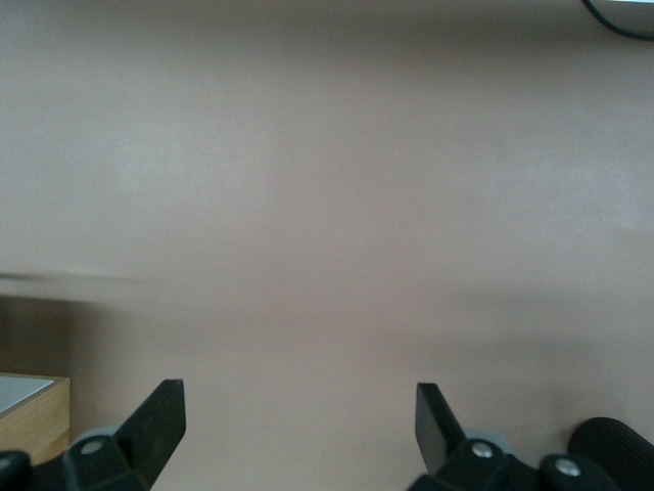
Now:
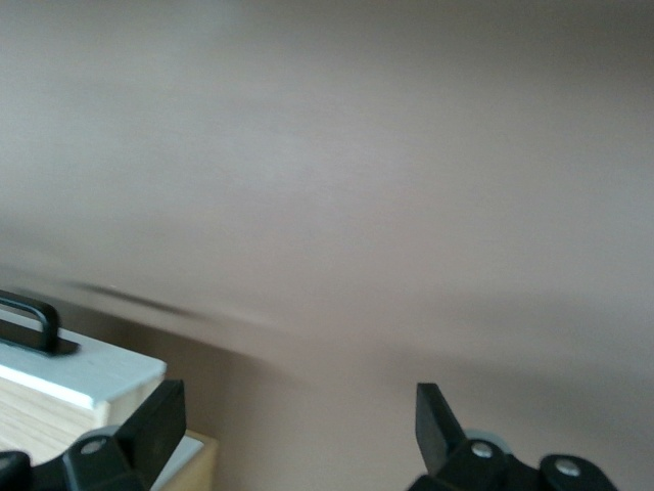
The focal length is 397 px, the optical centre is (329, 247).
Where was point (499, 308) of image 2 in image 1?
[260, 231]
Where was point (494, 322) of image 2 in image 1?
[258, 242]
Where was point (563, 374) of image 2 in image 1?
[309, 270]
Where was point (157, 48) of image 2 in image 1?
out of view
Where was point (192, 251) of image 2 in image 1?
[20, 224]
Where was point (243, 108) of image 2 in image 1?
[46, 103]
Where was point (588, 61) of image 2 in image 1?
[290, 53]
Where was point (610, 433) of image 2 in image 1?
[343, 304]
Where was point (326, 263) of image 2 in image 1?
[133, 218]
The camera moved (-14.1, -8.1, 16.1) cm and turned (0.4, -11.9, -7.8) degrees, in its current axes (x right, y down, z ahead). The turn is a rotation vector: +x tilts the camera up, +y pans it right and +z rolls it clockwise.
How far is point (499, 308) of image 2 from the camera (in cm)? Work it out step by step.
Same point in image 1: (260, 231)
Lens distortion: small
Without the rotation = (260, 231) rotated by (-0.4, 11.9, 7.8) degrees = (345, 230)
Parallax in x = 345 − 499 = -154 px
Pixels from centre = 345 − 329 = 16 px
Depth = (focal length × move right − pixels from centre × move ahead) / parallax = (397 × (-14.1) − 16 × 16.1) / (-154) = (-5597.7 − 257.6) / (-154) = -5855.3 / (-154) = 38.0 cm
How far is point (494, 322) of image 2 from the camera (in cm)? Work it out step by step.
Same point in image 1: (258, 242)
Lens distortion: small
Without the rotation = (258, 242) rotated by (-0.4, 11.9, 7.8) degrees = (342, 241)
Parallax in x = 342 − 494 = -152 px
Pixels from centre = 342 − 329 = 13 px
Depth = (focal length × move right − pixels from centre × move ahead) / parallax = (397 × (-14.1) − 13 × 16.1) / (-152) = (-5597.7 − 209.3) / (-152) = -5807 / (-152) = 38.2 cm
